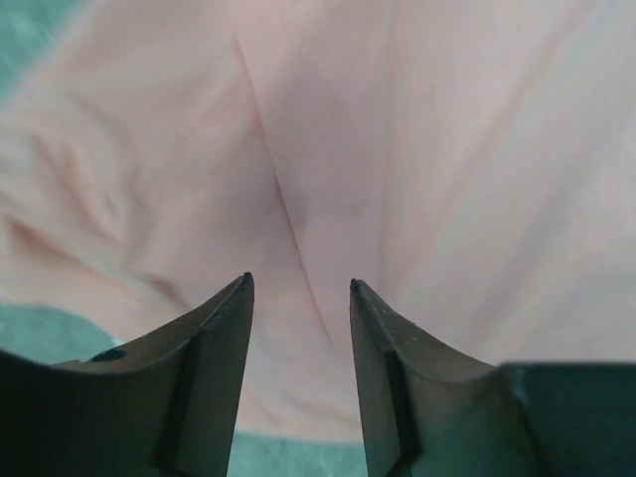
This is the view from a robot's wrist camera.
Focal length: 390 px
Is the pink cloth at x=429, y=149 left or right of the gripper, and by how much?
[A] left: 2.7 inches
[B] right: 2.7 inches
B
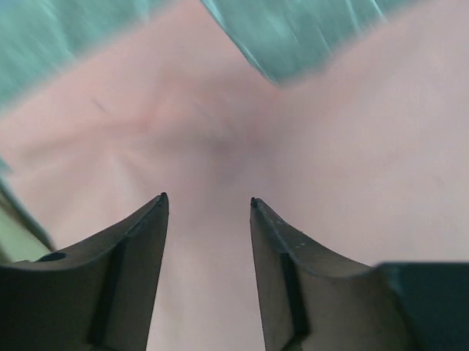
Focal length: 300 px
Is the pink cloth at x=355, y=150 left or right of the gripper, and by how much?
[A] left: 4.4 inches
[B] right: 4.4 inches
B
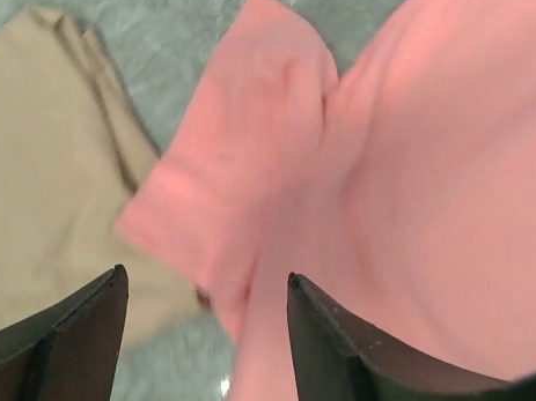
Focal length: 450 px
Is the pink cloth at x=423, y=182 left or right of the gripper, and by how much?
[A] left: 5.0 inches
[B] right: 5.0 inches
B
